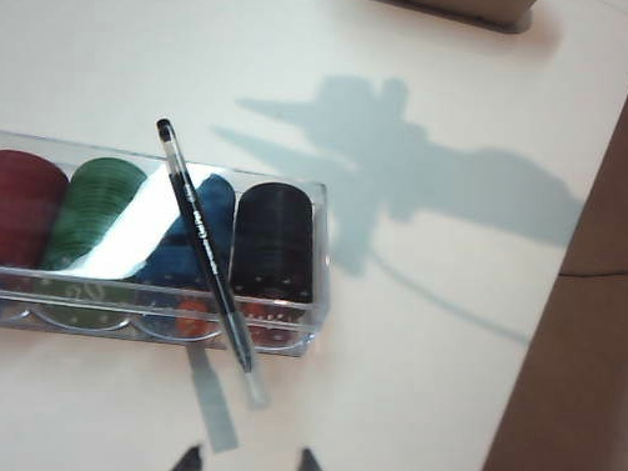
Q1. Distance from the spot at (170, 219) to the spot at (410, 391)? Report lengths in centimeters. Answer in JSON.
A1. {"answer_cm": 14}

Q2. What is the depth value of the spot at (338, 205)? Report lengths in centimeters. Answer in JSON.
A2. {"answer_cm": 33}

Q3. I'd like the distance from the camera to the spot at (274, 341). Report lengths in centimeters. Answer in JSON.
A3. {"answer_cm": 26}

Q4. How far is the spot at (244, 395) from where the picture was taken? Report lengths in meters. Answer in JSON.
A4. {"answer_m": 0.25}

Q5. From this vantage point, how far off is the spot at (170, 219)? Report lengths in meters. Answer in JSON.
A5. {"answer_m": 0.25}

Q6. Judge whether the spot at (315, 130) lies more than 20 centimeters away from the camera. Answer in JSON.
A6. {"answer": true}

